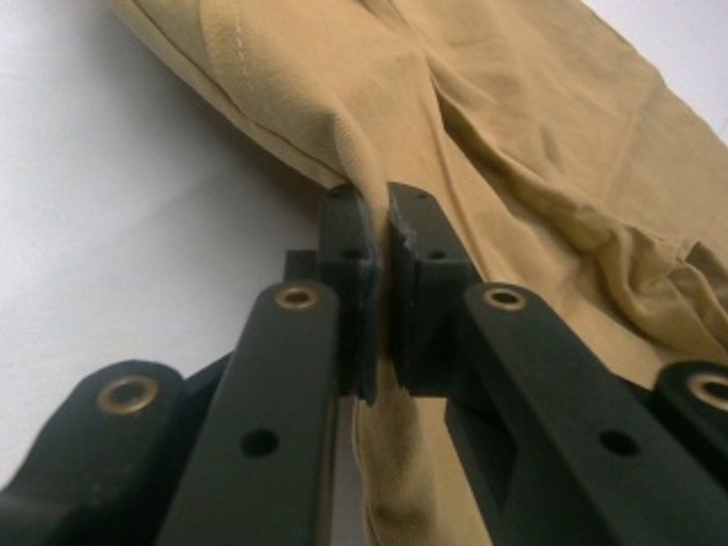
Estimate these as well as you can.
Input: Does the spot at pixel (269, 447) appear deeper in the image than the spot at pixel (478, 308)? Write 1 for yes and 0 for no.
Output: 0
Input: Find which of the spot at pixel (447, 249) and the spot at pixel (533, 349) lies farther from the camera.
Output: The spot at pixel (447, 249)
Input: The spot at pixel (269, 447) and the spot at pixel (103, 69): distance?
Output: 0.15 m
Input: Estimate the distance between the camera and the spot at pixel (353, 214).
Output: 0.11 m
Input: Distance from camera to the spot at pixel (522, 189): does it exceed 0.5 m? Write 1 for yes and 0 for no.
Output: 0
